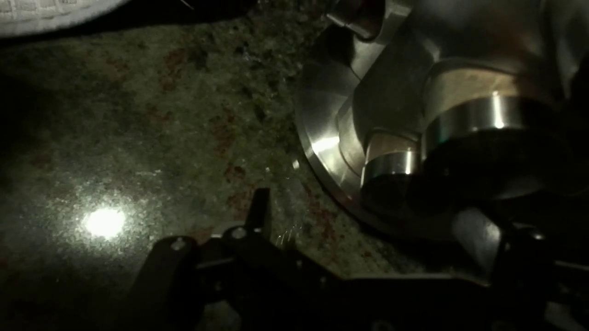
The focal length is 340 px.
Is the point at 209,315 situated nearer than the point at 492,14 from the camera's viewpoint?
No

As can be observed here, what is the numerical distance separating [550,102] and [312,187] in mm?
151

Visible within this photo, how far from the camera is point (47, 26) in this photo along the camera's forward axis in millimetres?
226

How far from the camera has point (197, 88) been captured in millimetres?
244

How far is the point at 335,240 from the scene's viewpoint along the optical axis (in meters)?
0.230

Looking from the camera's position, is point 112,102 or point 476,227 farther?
point 112,102

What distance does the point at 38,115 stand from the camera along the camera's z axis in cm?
21.3

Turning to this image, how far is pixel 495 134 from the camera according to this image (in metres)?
0.111

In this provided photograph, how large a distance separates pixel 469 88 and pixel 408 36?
1.56 inches

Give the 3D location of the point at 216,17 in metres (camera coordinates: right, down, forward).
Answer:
(-0.063, -0.118, 0.268)

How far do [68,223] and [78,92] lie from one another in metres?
0.087

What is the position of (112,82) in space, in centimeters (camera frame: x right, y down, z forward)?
(-12.6, -5.8, 23.1)

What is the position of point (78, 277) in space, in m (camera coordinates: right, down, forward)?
(-0.122, 0.062, 0.189)

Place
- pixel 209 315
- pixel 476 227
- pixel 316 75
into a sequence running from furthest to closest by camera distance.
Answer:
pixel 316 75, pixel 209 315, pixel 476 227

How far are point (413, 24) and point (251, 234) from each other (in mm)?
109

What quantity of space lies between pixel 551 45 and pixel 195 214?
0.193 m

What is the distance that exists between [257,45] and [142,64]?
0.283 ft

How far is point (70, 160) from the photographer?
0.686ft

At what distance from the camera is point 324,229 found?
0.758ft

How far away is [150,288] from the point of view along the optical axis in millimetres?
89

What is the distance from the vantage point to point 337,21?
212 mm

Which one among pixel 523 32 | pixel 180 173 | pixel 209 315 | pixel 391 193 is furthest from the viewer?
pixel 180 173

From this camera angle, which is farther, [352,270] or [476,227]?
[352,270]
